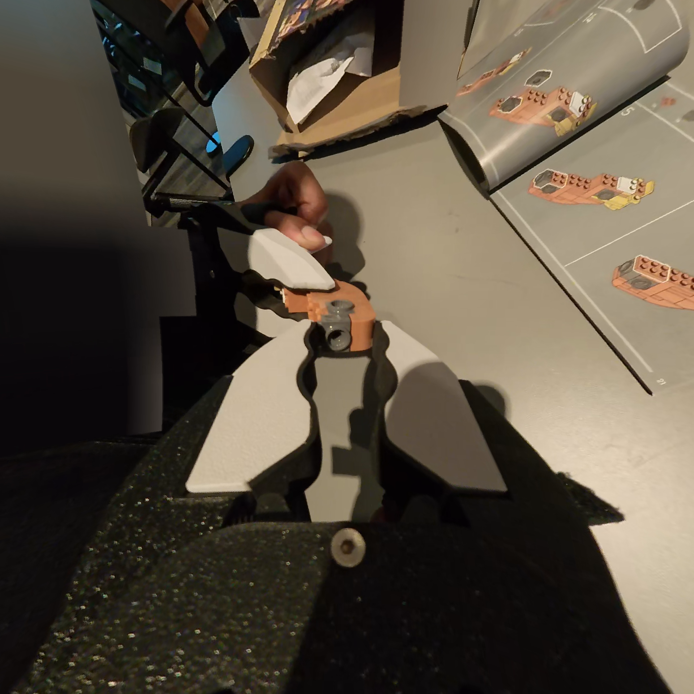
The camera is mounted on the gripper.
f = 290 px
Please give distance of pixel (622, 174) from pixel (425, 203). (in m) around 0.140 meters
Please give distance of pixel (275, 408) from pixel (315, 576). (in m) around 0.043 meters
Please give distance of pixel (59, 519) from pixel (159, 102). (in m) around 5.051 meters
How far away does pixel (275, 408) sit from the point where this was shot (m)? around 0.082 meters
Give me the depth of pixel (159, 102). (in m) around 3.558 meters
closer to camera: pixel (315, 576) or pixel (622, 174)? pixel (315, 576)
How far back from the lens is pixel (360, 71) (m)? around 0.360 meters
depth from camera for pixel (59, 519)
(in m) around 0.170 meters
